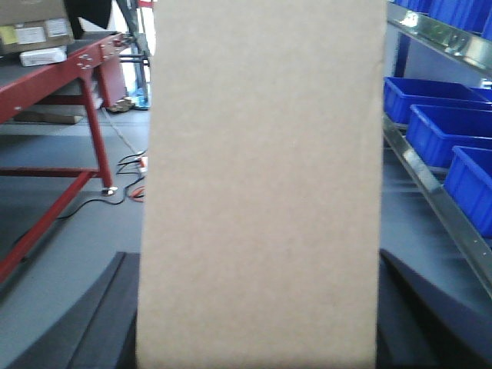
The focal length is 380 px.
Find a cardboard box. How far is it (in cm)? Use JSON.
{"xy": [261, 154], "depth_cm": 7.5}
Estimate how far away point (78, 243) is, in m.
1.530
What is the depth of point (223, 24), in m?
0.077
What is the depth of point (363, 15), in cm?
7.8
